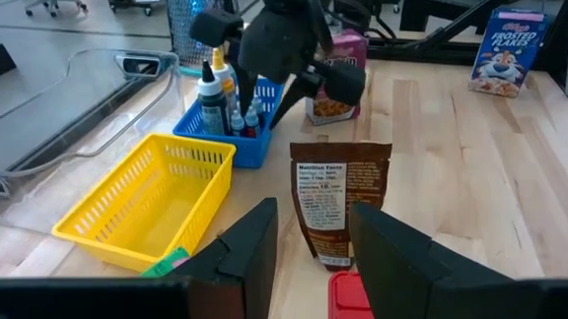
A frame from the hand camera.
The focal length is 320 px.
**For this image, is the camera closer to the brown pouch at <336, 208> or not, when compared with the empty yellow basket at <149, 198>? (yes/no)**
yes

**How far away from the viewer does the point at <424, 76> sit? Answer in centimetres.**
58

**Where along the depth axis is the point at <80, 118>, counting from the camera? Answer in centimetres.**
48

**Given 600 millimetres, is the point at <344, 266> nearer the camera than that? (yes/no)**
yes

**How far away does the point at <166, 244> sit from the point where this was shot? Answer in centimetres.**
32

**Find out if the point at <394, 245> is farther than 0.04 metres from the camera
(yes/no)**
yes

